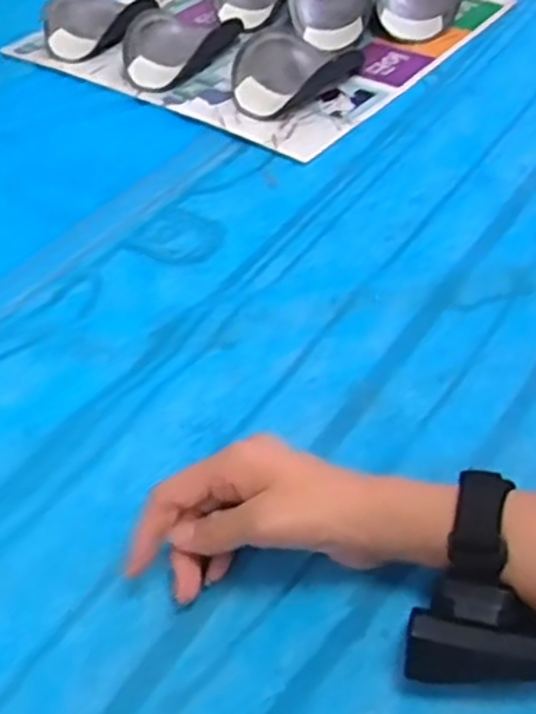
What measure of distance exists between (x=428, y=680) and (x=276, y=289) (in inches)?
12.15

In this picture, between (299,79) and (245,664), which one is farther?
(299,79)

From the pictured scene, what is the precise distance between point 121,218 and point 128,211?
0.010 m

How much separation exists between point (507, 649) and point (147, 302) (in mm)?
359

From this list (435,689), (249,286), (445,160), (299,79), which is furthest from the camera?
(299,79)

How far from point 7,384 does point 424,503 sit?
1.019 feet

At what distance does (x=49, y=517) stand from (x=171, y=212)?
0.296m

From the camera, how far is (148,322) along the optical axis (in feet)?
2.042

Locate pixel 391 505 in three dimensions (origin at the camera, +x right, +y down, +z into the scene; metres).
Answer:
(0.063, 0.074, 0.437)

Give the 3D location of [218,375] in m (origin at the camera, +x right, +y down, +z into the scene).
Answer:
(-0.033, 0.011, 0.581)

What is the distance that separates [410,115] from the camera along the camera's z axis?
30.82 inches

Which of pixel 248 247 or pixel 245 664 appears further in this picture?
pixel 248 247

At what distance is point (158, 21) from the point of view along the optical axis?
0.955 m

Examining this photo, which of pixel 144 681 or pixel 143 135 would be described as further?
pixel 143 135

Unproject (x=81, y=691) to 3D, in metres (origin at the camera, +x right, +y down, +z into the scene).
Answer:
(-0.090, 0.162, 0.450)

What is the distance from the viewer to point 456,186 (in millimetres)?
667

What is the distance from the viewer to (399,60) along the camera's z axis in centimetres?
87.7

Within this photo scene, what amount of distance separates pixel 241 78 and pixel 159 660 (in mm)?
582

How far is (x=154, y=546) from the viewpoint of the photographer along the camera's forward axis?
460 mm

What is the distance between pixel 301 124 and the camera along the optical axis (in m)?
0.790

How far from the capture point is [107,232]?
717mm

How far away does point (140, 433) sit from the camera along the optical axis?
1.816 feet

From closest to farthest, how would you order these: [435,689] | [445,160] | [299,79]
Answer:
[435,689] < [445,160] < [299,79]
